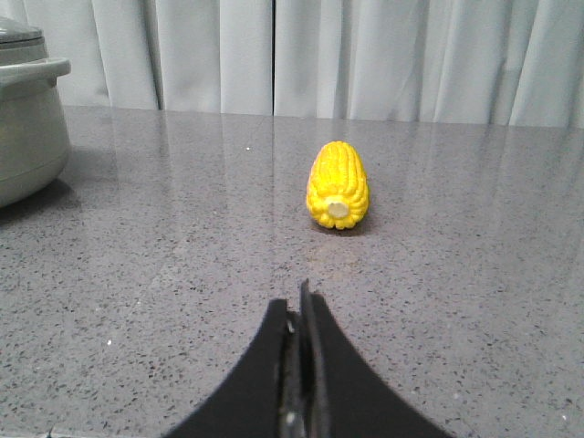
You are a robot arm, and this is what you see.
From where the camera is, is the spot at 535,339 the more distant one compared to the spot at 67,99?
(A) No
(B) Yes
A
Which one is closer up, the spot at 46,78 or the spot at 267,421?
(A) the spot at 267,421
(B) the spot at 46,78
A
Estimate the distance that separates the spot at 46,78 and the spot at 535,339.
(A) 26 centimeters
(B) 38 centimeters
B
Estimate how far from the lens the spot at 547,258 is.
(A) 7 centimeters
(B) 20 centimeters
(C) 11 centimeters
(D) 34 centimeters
D
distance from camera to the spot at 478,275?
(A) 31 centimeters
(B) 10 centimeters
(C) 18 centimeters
A
